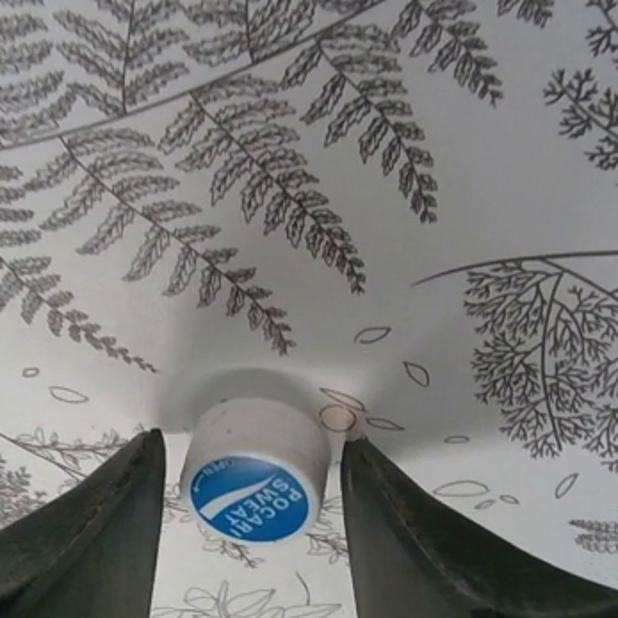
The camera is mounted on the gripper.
In the real world, how wide is the white bottle cap near (x=253, y=474)?
Answer:
2.7cm
